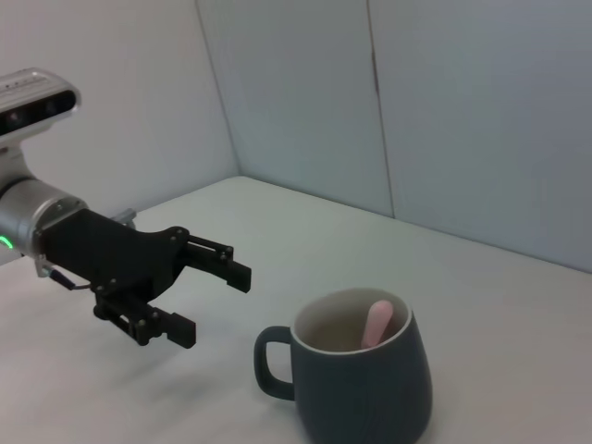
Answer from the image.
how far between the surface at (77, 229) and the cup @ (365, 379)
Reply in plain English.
Around 25 centimeters.
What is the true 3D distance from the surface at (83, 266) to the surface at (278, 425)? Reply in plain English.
I get 18 centimeters.
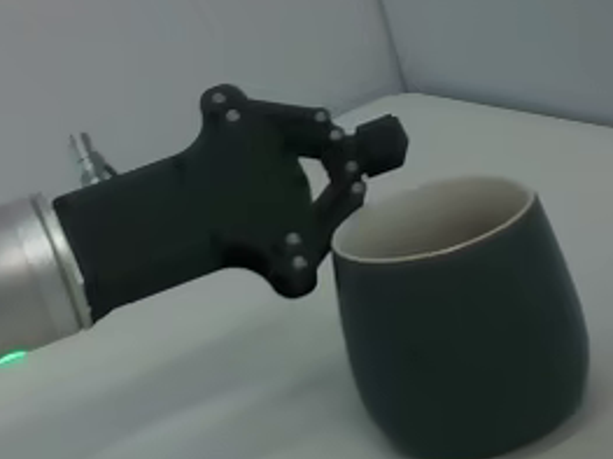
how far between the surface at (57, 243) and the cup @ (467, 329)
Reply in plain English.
Around 15 centimeters.
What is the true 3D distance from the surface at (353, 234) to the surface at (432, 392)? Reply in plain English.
I get 7 centimeters.
